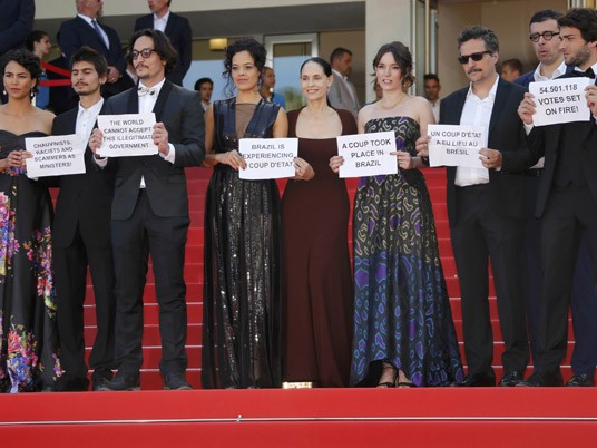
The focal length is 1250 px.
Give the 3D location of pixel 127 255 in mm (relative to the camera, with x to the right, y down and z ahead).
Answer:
(-941, 175, 6866)

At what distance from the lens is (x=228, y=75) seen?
7.18m

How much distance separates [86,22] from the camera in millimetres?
10724

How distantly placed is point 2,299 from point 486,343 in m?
2.75

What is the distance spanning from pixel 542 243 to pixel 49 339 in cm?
283

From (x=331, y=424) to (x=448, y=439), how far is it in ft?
1.92

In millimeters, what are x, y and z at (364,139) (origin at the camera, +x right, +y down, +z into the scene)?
(355, -451, 6683)

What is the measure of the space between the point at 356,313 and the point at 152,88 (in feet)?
5.61

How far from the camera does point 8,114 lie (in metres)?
7.38

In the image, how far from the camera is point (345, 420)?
6238mm

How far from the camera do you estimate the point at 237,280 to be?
22.9 feet

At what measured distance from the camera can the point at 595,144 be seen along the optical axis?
646cm

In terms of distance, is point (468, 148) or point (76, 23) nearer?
point (468, 148)

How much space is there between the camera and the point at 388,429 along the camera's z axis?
615 cm

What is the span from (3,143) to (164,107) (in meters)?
1.03

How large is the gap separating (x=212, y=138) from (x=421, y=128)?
119 centimetres

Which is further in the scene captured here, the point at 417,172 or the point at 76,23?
the point at 76,23

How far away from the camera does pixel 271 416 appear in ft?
20.7

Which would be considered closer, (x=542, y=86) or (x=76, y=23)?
(x=542, y=86)

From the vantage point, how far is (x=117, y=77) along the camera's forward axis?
10637 mm

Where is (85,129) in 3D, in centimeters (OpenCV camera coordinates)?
(-124, -55, 725)
